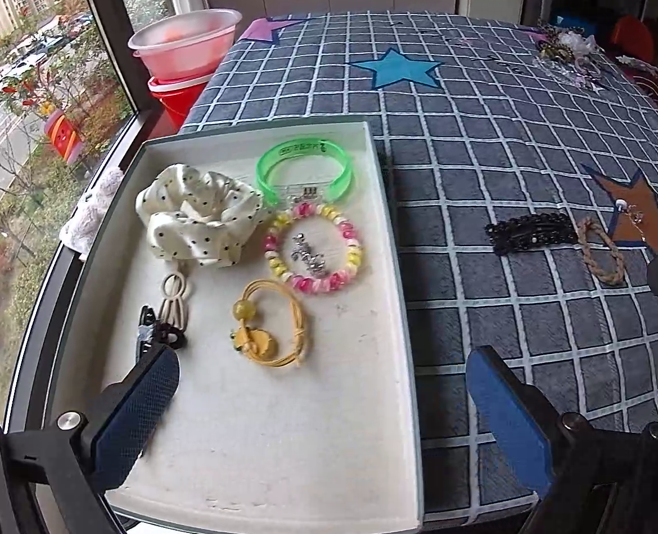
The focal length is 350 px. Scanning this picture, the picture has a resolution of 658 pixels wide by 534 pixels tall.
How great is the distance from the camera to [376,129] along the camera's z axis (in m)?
0.319

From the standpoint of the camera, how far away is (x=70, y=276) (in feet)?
2.416

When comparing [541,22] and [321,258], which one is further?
[541,22]

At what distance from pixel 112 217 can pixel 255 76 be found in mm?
286

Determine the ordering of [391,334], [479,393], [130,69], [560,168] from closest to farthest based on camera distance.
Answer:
1. [479,393]
2. [391,334]
3. [560,168]
4. [130,69]

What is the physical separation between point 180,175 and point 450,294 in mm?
201

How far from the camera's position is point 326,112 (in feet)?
1.119

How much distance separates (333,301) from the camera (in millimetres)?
217

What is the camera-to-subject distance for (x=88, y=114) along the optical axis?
84.7 centimetres

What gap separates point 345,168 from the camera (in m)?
0.263

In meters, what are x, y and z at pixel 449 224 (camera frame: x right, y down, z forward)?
(0.090, -0.031, 0.249)

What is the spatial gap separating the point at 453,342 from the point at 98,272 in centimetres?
25.0

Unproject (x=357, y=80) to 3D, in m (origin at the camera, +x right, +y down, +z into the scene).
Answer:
(0.036, -0.227, 0.380)

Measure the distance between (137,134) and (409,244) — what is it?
3.918 ft

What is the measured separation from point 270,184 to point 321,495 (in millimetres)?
231

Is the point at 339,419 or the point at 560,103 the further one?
the point at 560,103

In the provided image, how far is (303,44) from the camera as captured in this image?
46.6 cm

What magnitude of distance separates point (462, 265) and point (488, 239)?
0.112 feet

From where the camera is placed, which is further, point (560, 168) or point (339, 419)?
point (560, 168)

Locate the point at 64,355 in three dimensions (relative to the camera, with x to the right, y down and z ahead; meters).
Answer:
(-0.170, 0.060, 0.171)

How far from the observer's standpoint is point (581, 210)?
247mm

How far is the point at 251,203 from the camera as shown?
0.796ft

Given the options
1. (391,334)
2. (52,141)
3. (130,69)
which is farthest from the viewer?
(130,69)
